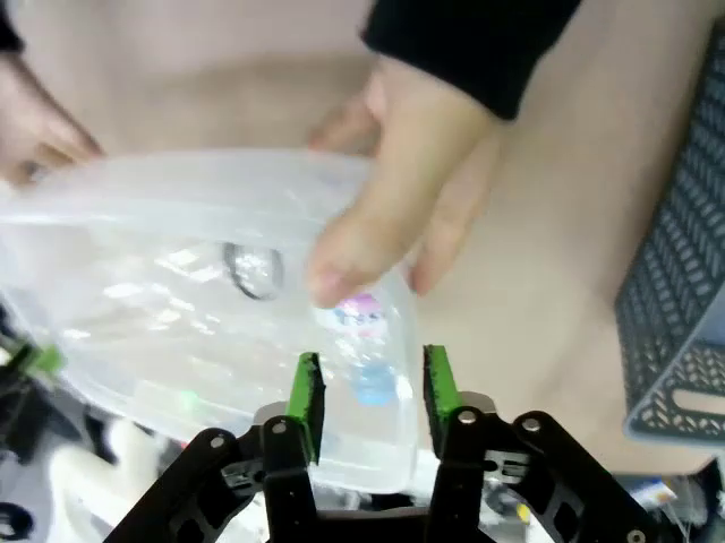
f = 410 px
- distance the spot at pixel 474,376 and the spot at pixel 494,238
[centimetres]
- approximately 17.1 cm
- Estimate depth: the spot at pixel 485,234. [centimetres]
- approximately 31.6 cm
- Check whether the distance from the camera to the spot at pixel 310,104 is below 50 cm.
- yep
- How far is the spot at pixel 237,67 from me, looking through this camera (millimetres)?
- approximately 275 mm
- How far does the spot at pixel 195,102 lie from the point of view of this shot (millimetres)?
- approximately 302 mm
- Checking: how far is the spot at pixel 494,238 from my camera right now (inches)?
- approximately 12.5 in
